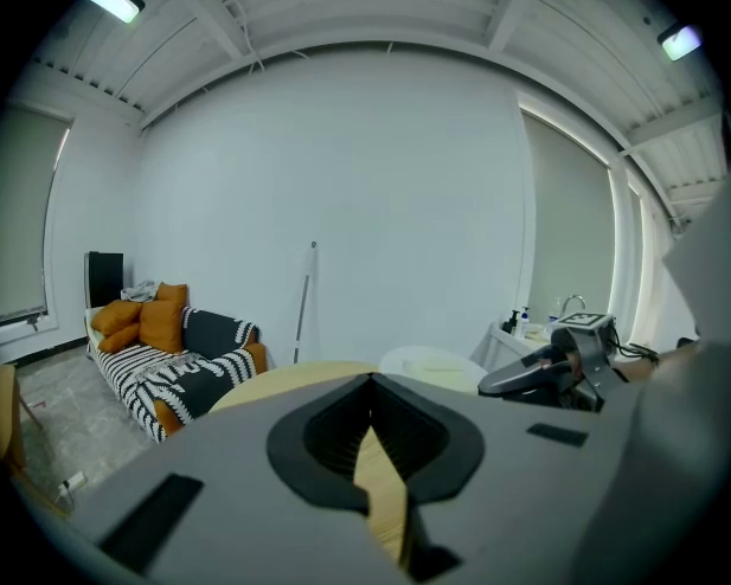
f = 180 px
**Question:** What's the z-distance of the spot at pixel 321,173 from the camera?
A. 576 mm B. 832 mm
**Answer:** B.

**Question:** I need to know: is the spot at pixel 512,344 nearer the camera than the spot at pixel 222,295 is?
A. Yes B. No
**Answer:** A.

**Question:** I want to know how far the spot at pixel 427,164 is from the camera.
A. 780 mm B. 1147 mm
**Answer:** A.

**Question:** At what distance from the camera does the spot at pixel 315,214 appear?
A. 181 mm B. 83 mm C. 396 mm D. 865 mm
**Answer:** D.

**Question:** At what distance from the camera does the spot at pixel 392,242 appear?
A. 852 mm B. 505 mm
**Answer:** A.

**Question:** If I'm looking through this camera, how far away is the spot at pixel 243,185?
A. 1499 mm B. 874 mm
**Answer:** B.

